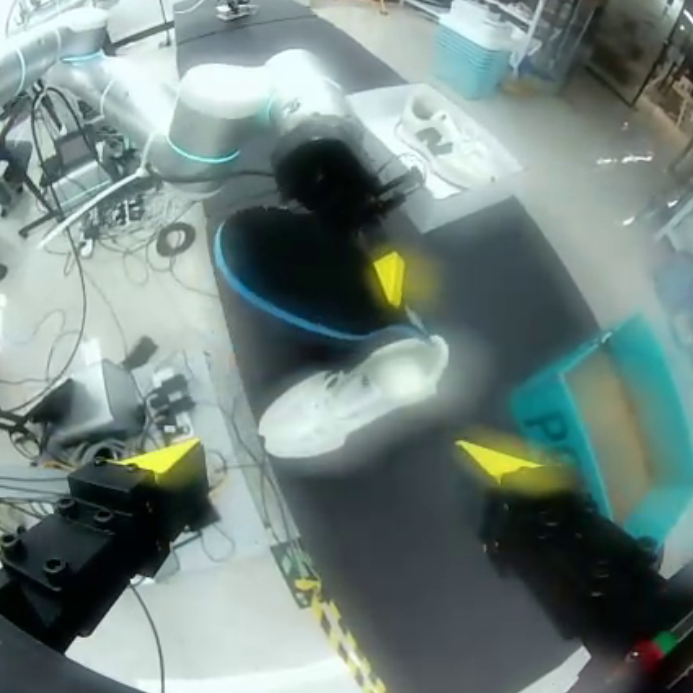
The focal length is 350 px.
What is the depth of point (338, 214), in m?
0.294
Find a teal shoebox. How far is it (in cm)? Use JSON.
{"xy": [613, 418], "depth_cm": 50.3}
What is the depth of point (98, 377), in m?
0.940
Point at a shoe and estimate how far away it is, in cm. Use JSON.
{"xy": [353, 392], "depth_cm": 41.2}
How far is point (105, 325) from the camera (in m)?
1.359
